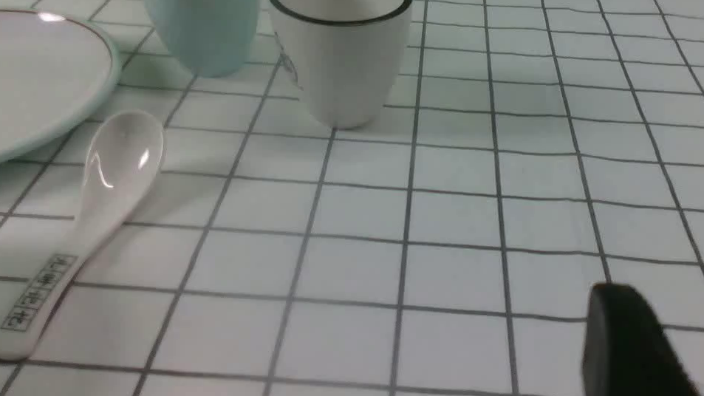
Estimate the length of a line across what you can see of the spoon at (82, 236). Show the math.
Physical size ≈ 12.9 cm
Edges: (18, 359), (147, 113)
Size in the image = √((147 − 18)² + (359 − 113)²) = 278 px
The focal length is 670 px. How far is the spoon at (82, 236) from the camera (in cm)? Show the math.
Depth = focal length × physical size ÷ size in the image = 670 × 12.9 ÷ 278 = 31.1 cm
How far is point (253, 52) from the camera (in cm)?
45.9
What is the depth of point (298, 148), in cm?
37.7
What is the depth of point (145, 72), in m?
0.430
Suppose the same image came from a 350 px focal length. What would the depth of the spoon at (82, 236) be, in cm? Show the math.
Depth = focal length × physical size ÷ size in the image = 350 × 12.9 ÷ 278 = 16.2 cm
